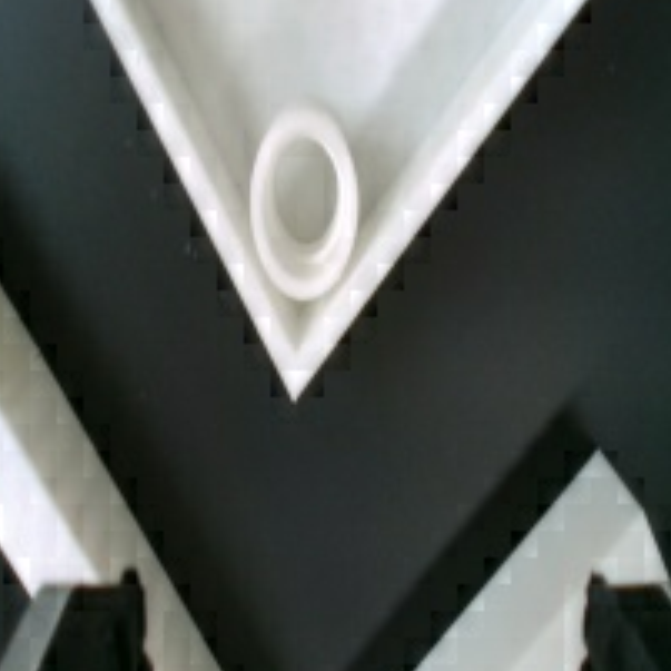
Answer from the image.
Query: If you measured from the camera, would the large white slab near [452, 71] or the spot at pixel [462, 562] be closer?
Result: the large white slab near [452, 71]
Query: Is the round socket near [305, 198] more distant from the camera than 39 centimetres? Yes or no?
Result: no
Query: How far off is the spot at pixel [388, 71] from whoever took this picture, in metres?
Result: 0.177 metres
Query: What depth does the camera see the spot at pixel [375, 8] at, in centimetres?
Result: 17.3 centimetres
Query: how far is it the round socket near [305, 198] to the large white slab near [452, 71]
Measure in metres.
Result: 0.055 metres
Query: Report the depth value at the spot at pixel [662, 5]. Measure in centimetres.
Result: 18.3 centimetres
